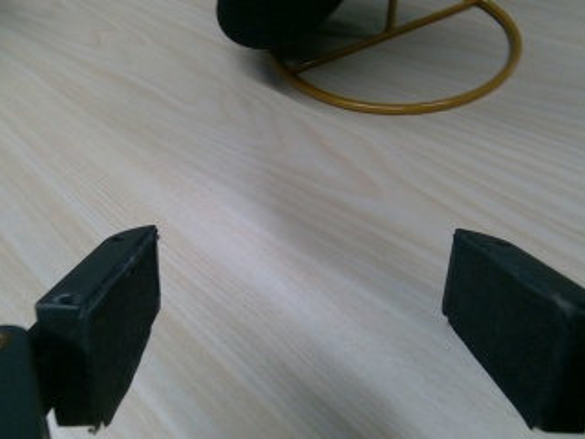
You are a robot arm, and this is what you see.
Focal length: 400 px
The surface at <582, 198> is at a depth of 186 millimetres.
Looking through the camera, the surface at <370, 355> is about 147 millimetres away.
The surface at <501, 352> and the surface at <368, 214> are 108 millimetres apart.
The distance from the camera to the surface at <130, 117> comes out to 235 millimetres.
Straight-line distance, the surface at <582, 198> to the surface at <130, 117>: 238 millimetres.
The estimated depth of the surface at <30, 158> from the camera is 218 millimetres.
